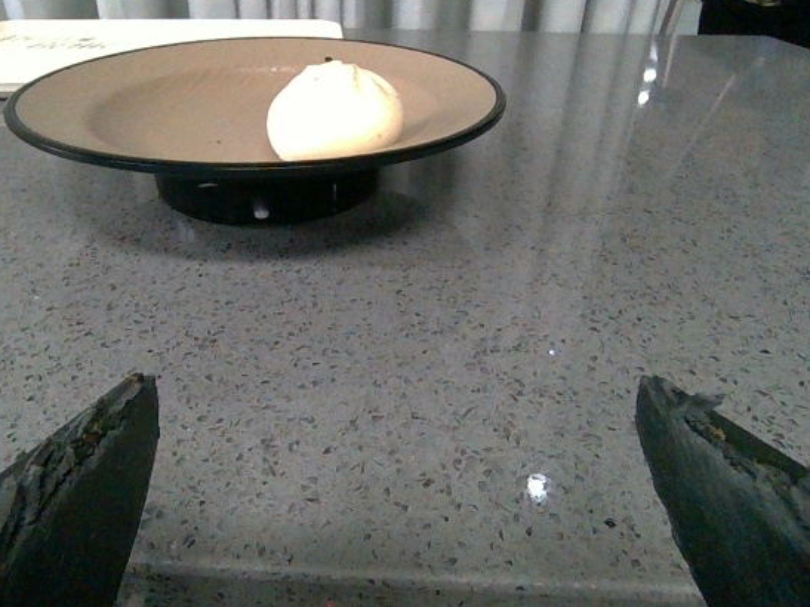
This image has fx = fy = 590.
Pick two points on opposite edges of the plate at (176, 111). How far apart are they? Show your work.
Physical size ≈ 19.4 cm
Edge pixels: (16, 134), (505, 102)
Size in the image = √((505 − 16)² + (134 − 102)²) = 490 px
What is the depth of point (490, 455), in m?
0.150
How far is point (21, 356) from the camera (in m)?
0.182
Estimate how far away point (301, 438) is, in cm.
15.4
